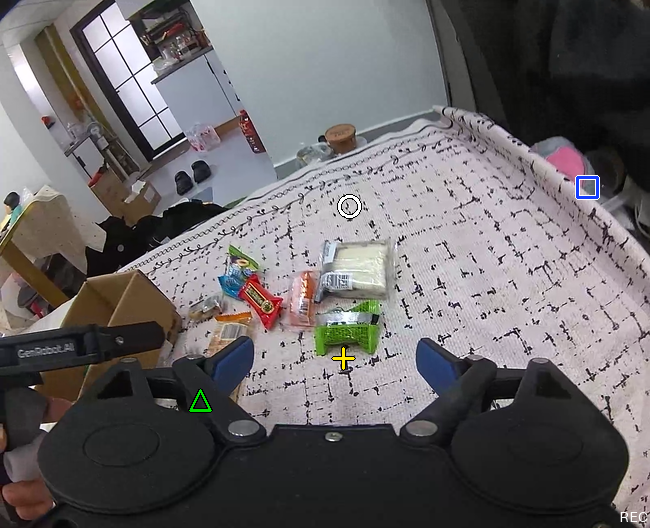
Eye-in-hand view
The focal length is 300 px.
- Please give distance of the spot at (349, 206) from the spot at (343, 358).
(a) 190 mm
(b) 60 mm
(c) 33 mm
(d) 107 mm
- a
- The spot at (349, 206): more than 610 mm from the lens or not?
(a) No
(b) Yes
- a
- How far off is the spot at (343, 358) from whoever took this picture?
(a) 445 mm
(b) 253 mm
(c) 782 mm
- b
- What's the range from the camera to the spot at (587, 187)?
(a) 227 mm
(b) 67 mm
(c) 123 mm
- a
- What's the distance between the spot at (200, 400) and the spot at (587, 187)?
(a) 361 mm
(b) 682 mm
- a
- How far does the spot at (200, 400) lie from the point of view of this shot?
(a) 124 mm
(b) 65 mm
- b
